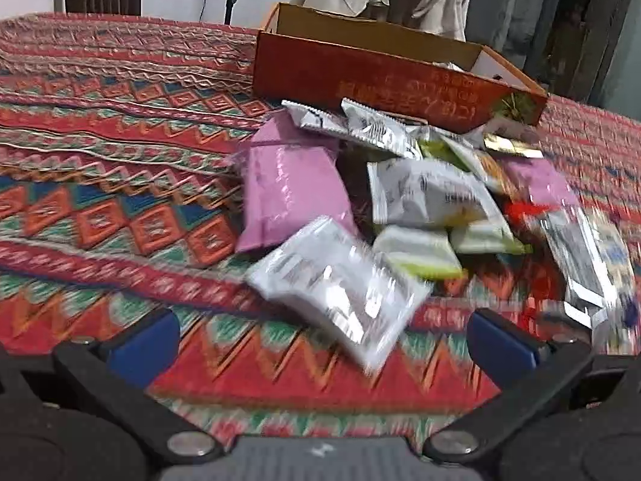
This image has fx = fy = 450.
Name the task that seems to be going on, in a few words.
Picking up packets, perhaps for boxing
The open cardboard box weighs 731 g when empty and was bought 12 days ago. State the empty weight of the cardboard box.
The cardboard box weighs 731 g when empty.
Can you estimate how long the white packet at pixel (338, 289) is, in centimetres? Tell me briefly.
Best guess, 8 centimeters.
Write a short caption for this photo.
Gripper over packets on patterned cloth
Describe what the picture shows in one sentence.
A two-fingered gripper faces a pile of white, pink and other colourful packets on a red patterned cloth, with an open reddish cardboard box behind them.
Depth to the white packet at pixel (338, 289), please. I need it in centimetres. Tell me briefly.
It's 21 centimeters away.
